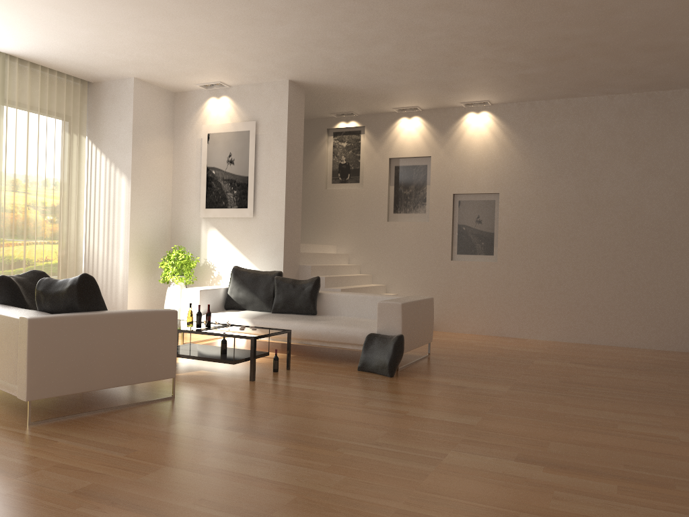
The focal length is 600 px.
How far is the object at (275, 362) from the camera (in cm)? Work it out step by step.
Edge pixels: (276, 348), (275, 372)
Actual span ≈ 24.6 cm
Apparent span = √((276 - 275)² + (372 - 348)²) = 24 px
Distance from the camera = focal length × actual span / apparent span = 600 × 24.6 / 24 = 615.0 cm
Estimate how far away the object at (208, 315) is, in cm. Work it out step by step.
Edge pixels: (208, 304), (207, 328)
Actual span ≈ 26.6 cm
Apparent span = √((208 - 207)² + (328 - 304)²) = 24 px
Distance from the camera = focal length × actual span / apparent span = 600 × 26.6 / 24 = 665.0 cm
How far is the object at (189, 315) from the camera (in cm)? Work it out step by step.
Edge pixels: (189, 303), (189, 327)
Actual span ≈ 26.2 cm
Apparent span = 327 - 303 = 24 px
Distance from the camera = focal length × actual span / apparent span = 600 × 26.2 / 24 = 655.0 cm
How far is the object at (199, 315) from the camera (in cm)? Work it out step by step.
Edge pixels: (199, 305), (198, 328)
Actual span ≈ 24.9 cm
Apparent span = √((199 - 198)² + (328 - 305)²) = 23 px
Distance from the camera = focal length × actual span / apparent span = 600 × 24.9 / 23 = 649.6 cm
